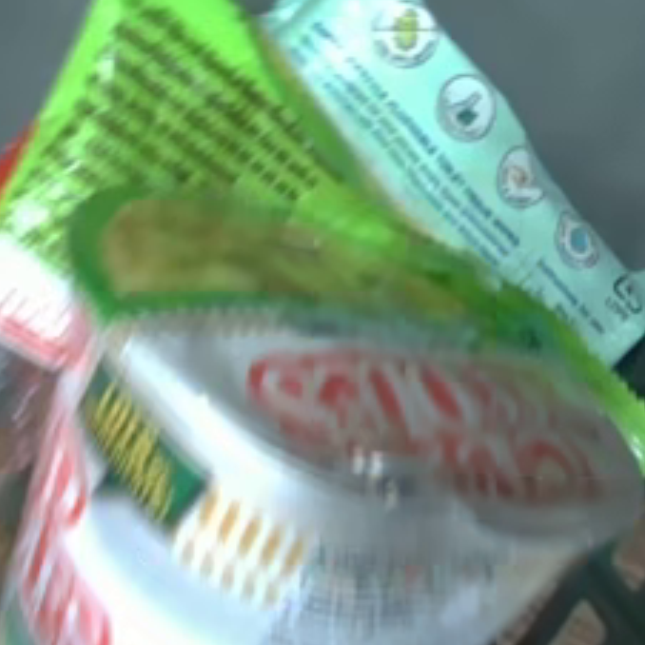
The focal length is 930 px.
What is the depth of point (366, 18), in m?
0.180
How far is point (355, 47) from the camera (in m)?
0.181
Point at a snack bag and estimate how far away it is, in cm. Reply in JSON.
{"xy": [423, 118], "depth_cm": 18.4}
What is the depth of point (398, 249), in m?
0.179
